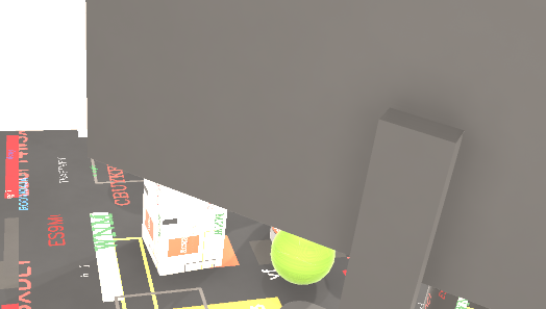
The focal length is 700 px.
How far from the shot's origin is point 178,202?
708 millimetres

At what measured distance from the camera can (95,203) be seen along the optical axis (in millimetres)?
852

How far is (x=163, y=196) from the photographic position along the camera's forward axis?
70.1 centimetres

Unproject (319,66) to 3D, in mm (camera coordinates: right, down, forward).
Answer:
(34, -65, 515)

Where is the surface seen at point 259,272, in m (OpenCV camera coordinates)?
(-0.014, 0.129, 0.769)

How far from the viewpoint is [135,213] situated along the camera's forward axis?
2.764 ft

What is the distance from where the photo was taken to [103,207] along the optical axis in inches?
33.32

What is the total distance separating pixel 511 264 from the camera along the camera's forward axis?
1.652 ft

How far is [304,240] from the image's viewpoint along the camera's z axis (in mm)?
726

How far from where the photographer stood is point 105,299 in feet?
2.308

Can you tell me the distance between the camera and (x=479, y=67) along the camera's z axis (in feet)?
1.512
